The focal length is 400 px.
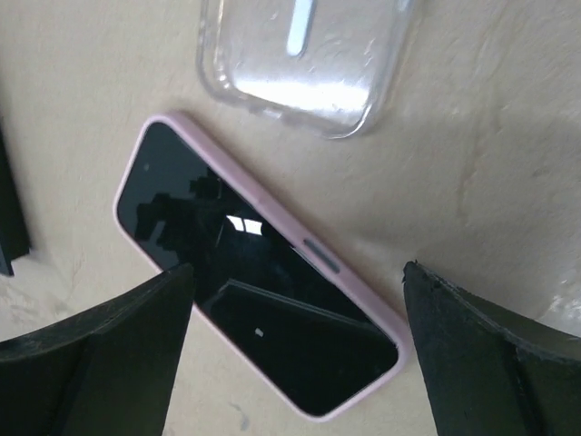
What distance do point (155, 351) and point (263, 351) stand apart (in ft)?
0.292

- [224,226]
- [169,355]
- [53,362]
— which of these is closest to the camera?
[53,362]

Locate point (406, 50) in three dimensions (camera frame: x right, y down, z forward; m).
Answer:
(0.038, -0.054, 0.127)

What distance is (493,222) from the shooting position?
0.131 meters

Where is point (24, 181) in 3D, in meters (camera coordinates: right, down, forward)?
(-0.172, -0.024, 0.257)

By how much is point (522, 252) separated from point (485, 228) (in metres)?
0.014

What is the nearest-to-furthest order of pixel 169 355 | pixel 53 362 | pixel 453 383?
1. pixel 53 362
2. pixel 453 383
3. pixel 169 355

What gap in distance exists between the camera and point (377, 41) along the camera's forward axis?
0.130 m

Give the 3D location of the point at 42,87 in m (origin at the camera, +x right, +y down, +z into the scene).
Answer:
(-0.137, -0.072, 0.220)

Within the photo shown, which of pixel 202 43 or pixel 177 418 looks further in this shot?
pixel 177 418

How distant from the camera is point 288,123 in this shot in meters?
0.155

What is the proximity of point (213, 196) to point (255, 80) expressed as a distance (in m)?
0.052

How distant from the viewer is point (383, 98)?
0.135 m

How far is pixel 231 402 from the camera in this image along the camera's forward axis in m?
0.229

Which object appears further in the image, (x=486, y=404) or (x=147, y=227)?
(x=147, y=227)

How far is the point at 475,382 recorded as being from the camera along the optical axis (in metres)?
0.084

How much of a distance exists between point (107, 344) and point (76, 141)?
17.5cm

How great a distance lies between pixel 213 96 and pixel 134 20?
0.169ft

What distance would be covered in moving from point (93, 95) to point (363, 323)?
6.83 inches

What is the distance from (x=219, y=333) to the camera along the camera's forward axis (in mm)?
199

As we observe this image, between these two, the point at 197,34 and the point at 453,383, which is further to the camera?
the point at 197,34

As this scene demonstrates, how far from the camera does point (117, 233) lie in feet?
0.753

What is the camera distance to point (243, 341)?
0.630 ft
